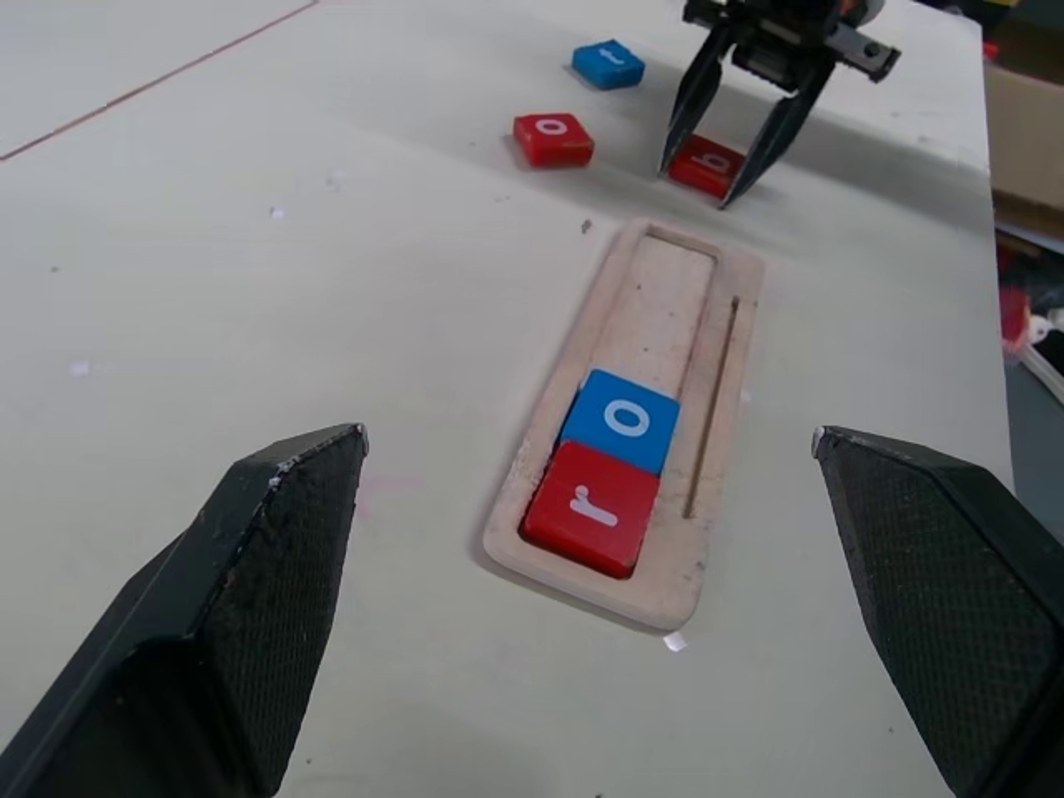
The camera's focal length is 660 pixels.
The blue block: how wide? Report lengths in inches. Tell me briefly. About 1.5 inches, judging by the image.
What depth would a depth sensor at the camera report for the blue block? Report lengths in inches. Answer in a sentence. It's 13.7 inches away.
